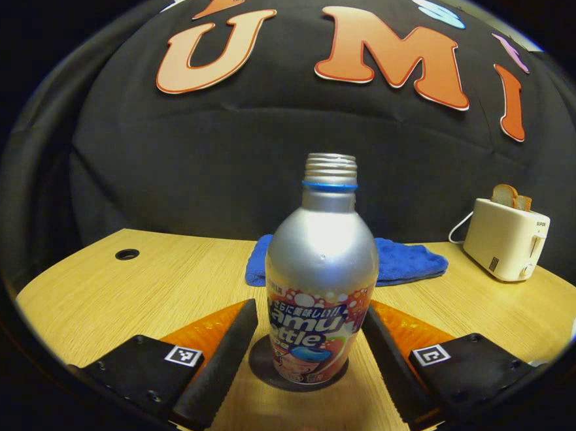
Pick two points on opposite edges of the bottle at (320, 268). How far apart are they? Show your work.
Actual span ~ 5.5 cm
Edge pixels: (265, 268), (378, 268)
Span in the image = 378 - 265 = 113 px
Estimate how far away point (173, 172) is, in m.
0.363
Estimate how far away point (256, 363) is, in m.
0.135
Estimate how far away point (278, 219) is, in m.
0.417
